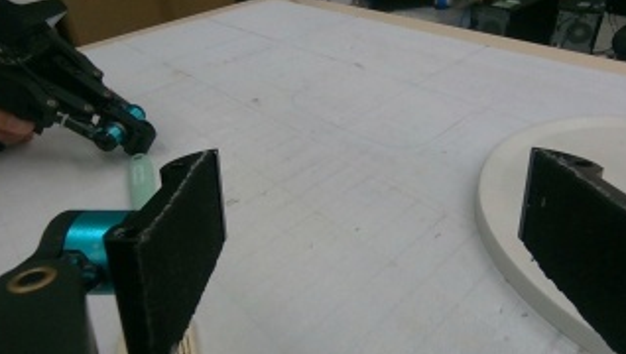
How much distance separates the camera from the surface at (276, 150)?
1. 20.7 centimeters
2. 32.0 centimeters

2.

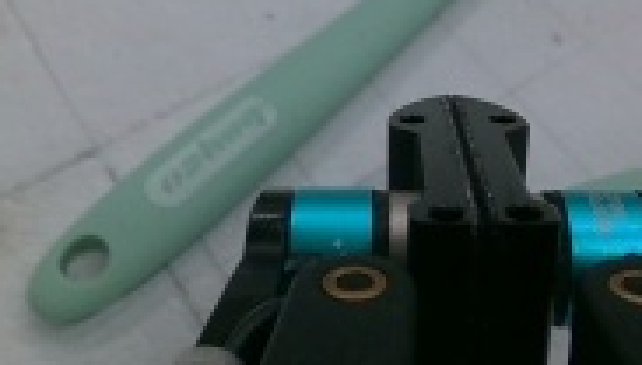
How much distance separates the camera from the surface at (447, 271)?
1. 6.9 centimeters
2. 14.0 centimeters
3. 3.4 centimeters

1.

